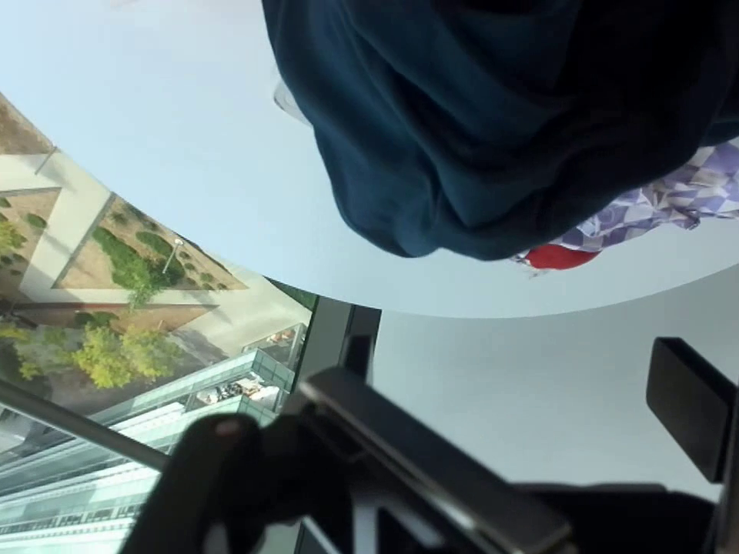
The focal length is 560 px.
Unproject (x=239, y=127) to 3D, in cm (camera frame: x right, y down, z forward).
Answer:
(-14.1, -16.3, 62.7)

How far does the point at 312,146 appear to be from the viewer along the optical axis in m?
0.629

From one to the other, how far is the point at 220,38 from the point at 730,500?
55.7cm

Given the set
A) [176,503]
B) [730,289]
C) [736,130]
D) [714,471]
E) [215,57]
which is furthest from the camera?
[730,289]

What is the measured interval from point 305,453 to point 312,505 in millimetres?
13

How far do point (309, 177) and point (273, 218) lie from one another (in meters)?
0.102

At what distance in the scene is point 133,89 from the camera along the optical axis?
2.013 ft

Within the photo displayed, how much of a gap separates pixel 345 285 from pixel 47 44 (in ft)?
1.491

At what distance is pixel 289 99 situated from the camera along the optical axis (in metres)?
0.400

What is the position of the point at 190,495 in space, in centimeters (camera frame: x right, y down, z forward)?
(-2.7, 3.4, 8.9)

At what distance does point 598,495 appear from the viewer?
9.1cm

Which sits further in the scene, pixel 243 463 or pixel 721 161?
pixel 721 161

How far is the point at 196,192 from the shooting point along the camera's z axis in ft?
2.412

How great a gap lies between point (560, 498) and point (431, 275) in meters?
0.699

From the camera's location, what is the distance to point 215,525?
0.271 feet

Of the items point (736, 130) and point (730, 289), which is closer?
point (736, 130)

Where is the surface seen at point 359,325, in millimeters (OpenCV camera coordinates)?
(-33, 159, 1862)

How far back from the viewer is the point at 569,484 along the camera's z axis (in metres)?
1.126

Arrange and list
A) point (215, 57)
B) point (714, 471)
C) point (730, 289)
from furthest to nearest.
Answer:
point (730, 289), point (215, 57), point (714, 471)

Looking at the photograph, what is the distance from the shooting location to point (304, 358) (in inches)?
74.95

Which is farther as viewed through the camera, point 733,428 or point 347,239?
point 347,239

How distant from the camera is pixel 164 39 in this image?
552 mm

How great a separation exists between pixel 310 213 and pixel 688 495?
657 mm
